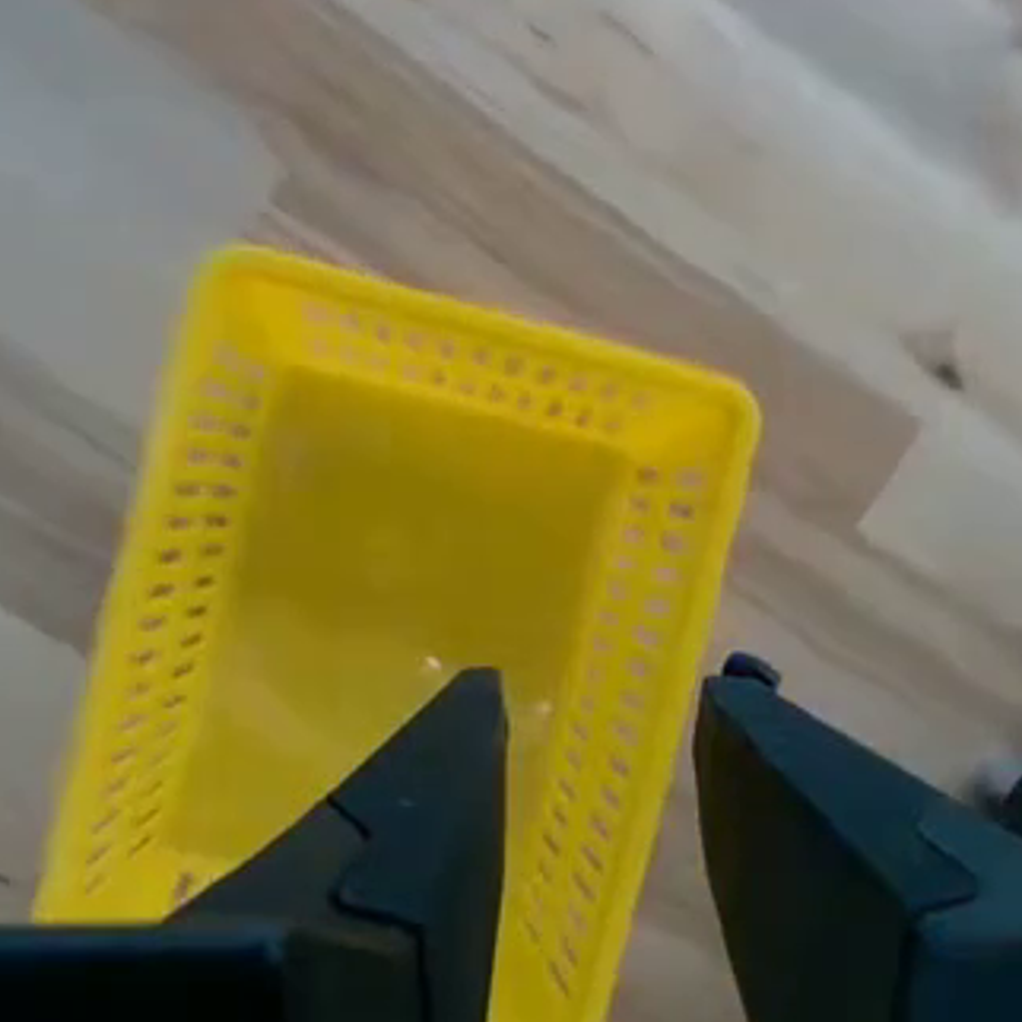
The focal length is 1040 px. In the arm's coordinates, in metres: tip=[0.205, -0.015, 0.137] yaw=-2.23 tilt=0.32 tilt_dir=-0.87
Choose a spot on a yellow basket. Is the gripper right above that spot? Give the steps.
Yellow basket: pixel (398, 595)
Spot straight below the gripper: (513, 575)
Error right in the image ≈ -0.028 m
Error up in the image ≈ -0.004 m
Image right, in the arm's axes = (cos(yaw), sin(yaw)) = (cos(-2.23), sin(-2.23)) = (-0.612, -0.790)
Image up, in the arm's axes = (-sin(yaw), cos(yaw)) = (0.790, -0.612)
Move = error right × image right + error up × image up = -0.028 × (-0.612, -0.790) + (-0.004) × (0.790, -0.612) = (0.014, 0.025) m
Goal = tip + move = (0.205, -0.015) + (0.014, 0.025) = (0.219, 0.010) m
Length of the move = √(0.014² + 0.025²) = 0.029 m
Lined up (within 0.02 m)? 0.029 ≥ 0.02, so no
